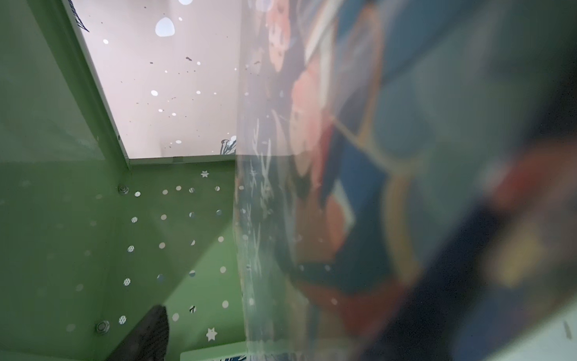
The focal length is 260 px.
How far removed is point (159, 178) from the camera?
299 millimetres

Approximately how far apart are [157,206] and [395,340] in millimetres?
267

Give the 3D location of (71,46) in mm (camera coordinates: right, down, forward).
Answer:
(-163, -94, 176)

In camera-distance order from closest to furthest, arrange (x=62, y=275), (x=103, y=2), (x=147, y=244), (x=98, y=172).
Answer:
(x=62, y=275)
(x=98, y=172)
(x=147, y=244)
(x=103, y=2)

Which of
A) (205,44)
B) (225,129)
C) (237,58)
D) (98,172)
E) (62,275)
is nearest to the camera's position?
(62,275)

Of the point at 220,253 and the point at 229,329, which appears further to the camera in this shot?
the point at 220,253

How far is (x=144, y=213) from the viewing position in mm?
274

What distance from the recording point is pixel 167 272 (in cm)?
25.1

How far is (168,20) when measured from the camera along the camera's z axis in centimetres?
39.4

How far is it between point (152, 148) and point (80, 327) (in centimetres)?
50.3

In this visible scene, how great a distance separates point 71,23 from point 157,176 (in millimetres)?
167

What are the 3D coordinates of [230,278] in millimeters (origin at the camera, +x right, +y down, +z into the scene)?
(-59, 91, 262)

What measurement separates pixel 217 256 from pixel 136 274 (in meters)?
0.078

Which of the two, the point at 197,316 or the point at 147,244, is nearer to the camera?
the point at 197,316

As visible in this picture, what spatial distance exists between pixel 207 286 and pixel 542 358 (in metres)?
0.234

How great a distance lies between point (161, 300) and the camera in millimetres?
238

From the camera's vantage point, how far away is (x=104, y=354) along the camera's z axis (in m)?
0.206

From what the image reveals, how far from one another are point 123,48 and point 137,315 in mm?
400

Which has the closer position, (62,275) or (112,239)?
(62,275)

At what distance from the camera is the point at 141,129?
56.4cm

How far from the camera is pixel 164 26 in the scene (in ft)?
1.312

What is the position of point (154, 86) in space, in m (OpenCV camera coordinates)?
(-0.264, -0.173, 0.483)

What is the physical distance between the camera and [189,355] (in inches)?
8.54
